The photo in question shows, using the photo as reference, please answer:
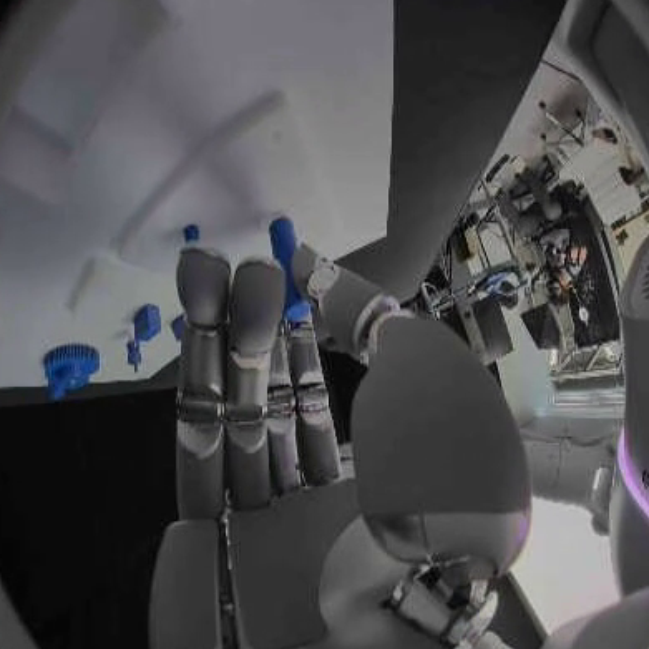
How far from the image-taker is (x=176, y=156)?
0.246 ft

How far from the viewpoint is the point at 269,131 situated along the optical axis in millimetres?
87

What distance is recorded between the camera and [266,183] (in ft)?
0.37

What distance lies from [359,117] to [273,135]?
4.4 cm

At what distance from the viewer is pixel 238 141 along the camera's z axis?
0.08 m

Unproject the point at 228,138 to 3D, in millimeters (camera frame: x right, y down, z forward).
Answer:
(-43, -66, 81)

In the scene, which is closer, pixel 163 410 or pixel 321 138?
pixel 321 138

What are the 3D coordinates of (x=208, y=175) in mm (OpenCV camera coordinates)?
(-55, -57, 90)

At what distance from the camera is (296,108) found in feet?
0.27

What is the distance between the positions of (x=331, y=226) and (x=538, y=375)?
374.2 centimetres

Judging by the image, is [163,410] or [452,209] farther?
[163,410]

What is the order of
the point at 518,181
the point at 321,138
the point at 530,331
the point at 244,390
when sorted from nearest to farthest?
the point at 244,390 → the point at 321,138 → the point at 518,181 → the point at 530,331

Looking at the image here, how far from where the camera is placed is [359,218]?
0.18 metres

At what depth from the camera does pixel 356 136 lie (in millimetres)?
107

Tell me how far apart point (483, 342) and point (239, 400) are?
130.4cm

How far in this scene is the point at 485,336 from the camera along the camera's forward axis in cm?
101.8

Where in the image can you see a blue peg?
(287, 264)

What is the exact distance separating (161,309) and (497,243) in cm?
317.1
